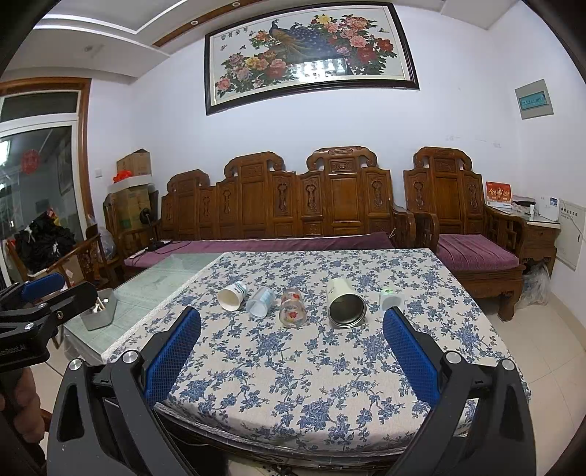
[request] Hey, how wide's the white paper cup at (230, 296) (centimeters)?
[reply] 9.0 cm
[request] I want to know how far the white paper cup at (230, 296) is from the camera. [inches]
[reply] 23.9 in
